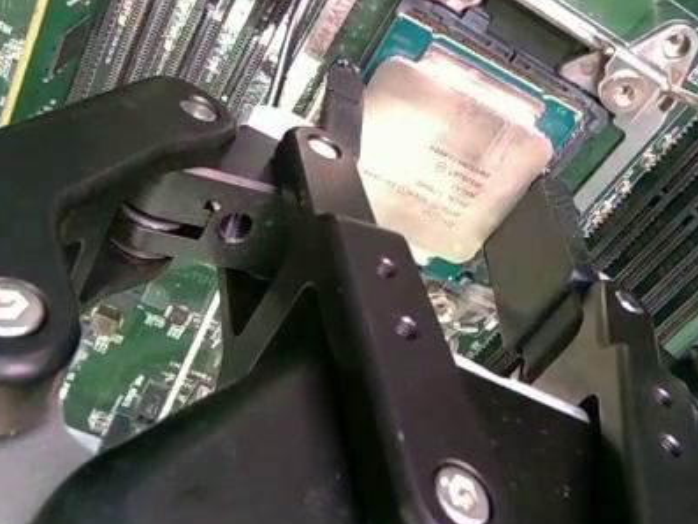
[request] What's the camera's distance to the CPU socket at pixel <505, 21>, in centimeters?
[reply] Approx. 13.5 cm
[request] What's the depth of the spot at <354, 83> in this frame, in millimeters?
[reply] Approx. 135 mm
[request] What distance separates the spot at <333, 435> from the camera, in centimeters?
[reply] Approx. 7.0 cm
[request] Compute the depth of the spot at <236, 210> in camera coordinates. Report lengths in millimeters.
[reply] Approx. 103 mm
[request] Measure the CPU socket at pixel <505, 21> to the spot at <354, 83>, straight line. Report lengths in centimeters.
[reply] Approx. 3.3 cm
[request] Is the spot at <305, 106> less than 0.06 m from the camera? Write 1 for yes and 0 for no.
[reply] 0
